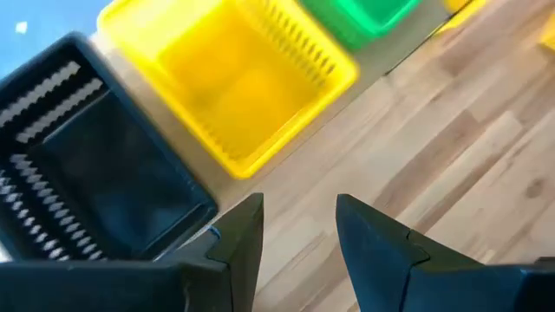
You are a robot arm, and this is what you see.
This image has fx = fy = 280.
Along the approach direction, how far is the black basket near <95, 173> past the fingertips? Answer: 11.6 centimeters.
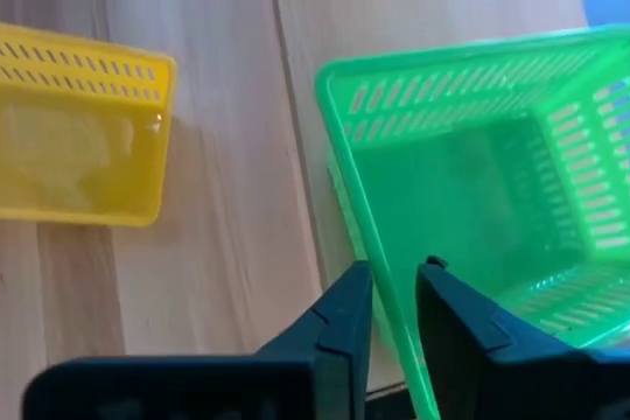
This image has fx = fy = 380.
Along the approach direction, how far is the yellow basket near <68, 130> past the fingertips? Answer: 17.8 centimeters.
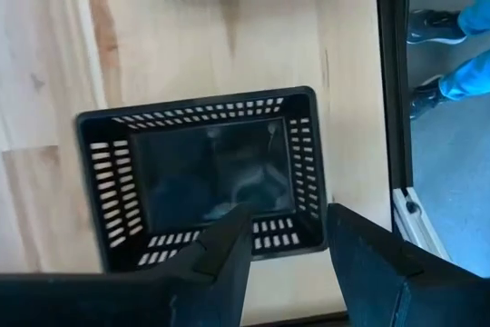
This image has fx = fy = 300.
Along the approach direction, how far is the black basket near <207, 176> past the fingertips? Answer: 13.4 centimeters.
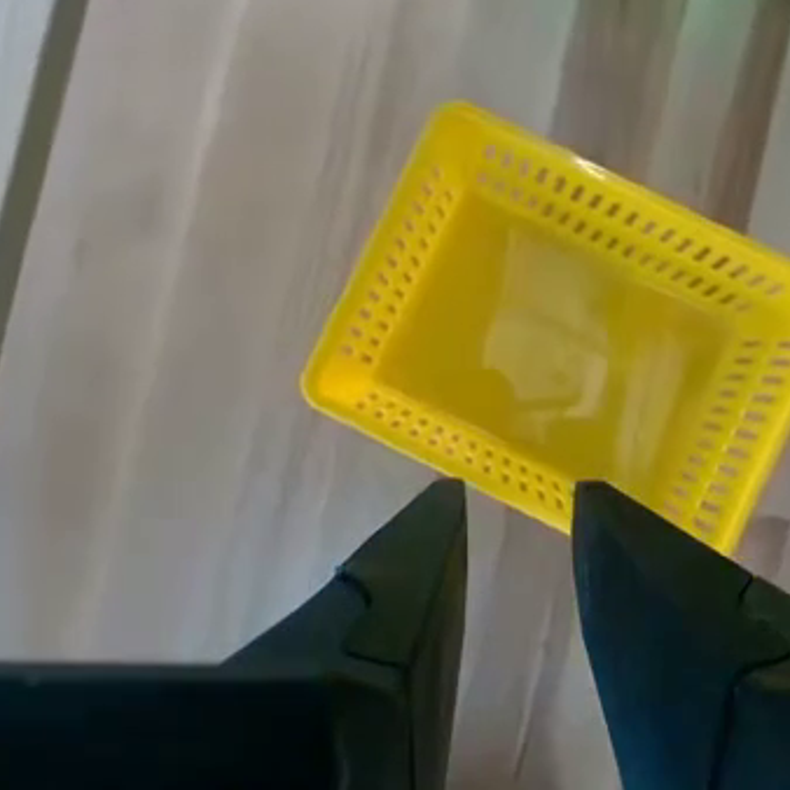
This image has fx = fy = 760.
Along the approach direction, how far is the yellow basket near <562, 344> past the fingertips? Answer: 19.8 centimeters.
